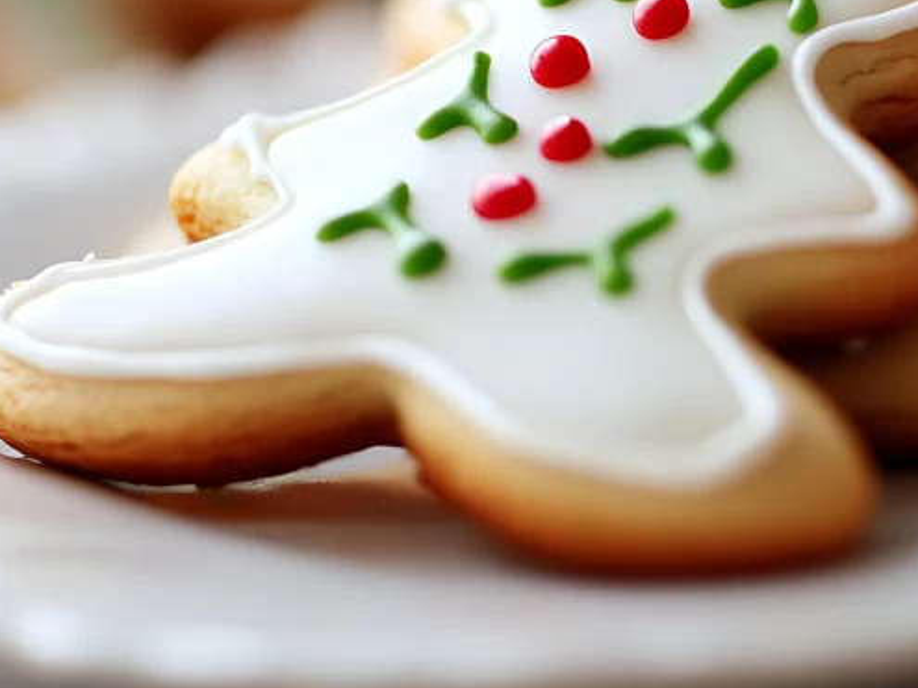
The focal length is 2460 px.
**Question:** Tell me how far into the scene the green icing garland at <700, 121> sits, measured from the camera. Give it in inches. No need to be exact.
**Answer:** 9 inches

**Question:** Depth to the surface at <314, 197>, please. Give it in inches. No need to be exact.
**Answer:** 9 inches

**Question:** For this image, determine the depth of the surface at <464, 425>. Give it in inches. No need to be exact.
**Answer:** 8 inches

